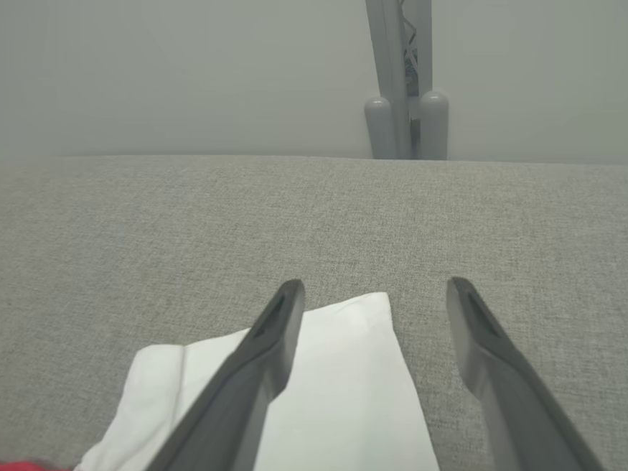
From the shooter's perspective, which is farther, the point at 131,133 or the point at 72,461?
the point at 131,133

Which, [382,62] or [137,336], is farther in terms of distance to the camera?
[382,62]

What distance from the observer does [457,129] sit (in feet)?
1.500

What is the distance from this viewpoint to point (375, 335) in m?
0.149

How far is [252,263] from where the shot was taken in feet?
0.648

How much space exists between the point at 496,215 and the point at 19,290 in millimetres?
283

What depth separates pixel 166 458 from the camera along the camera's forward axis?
57 millimetres

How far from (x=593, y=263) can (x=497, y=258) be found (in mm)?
43

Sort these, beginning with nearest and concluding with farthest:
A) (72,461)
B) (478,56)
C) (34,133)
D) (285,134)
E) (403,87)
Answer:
(72,461)
(478,56)
(403,87)
(285,134)
(34,133)

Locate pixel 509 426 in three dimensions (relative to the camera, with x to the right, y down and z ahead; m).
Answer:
(0.036, 0.036, 0.059)

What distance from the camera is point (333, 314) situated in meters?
0.162

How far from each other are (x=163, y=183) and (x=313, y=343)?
0.185 metres

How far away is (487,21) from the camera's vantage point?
35.2cm

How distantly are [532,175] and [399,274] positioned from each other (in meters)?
0.103

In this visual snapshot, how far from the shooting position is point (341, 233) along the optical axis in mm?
196

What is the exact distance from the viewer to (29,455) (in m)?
0.163

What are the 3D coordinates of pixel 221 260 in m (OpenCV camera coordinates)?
(-0.050, 0.014, 0.205)

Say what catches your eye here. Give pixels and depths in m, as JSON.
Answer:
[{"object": "white sleeve", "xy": [341, 374], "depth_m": 0.144}]
